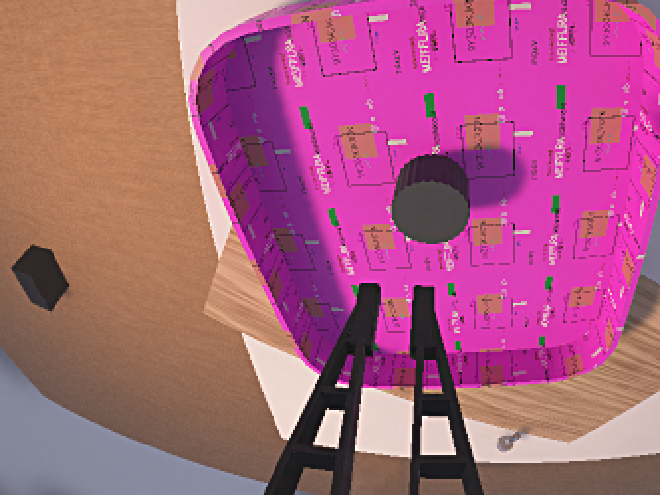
Input: Tell me the distance from the camera to the cap at (431, 198). (in inches)
Output: 7.9
Input: The tray at (478, 101) to the cap at (431, 198), how far, in inches?
Output: 2.1
Input: In terms of depth, which comes first from the camera: the spot at pixel (272, 155) or the spot at pixel (322, 70)?
Output: spot at pixel (322, 70)
Input: in the picture how much farther away the spot at pixel (179, 181) is than the tray at (478, 101)
(in inches)
Output: 54.9
Input: camera to the spot at pixel (256, 6) distance pls
(in inches)
Output: 7.4
Input: Along the viewing direction, how far away is the spot at pixel (437, 292), in inches?
Output: 11.0
Input: Where along the depth axis is the spot at pixel (262, 109), counting from the camera, in inches?
Output: 8.7
Input: how far away is the spot at pixel (444, 307) from the camera in this shot
(in inches)
Output: 11.4
